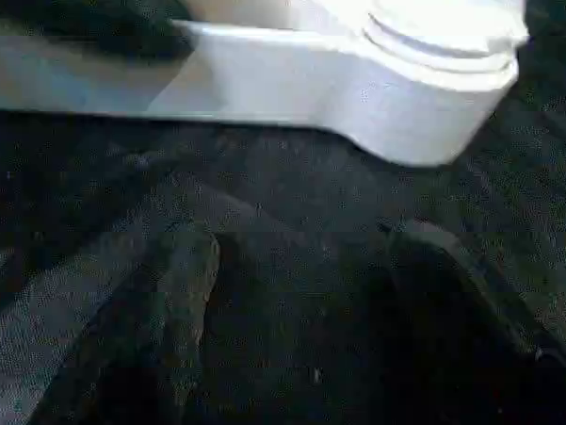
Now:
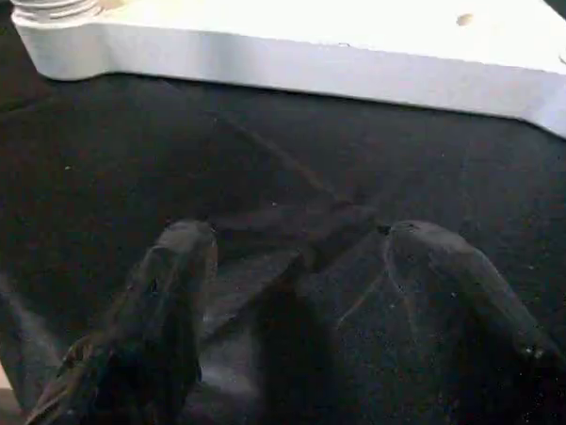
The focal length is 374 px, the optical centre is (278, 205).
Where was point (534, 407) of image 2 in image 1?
on the gripper
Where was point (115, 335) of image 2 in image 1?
on the gripper
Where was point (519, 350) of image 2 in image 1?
on the gripper
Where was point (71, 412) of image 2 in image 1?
on the gripper
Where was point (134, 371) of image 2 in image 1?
on the gripper
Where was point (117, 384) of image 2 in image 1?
on the gripper
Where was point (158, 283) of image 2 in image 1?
on the gripper
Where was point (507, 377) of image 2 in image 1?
on the gripper
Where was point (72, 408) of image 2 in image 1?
on the gripper
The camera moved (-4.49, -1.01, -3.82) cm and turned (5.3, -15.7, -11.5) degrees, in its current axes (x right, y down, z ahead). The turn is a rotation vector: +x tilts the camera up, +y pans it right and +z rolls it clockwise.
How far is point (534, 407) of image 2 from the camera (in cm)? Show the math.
Same point in image 1: it moves with the camera, so can't triangulate
Depth ≈ 5.8 cm
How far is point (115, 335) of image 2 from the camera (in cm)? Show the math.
Same point in image 1: it moves with the camera, so can't triangulate
Depth ≈ 6.2 cm
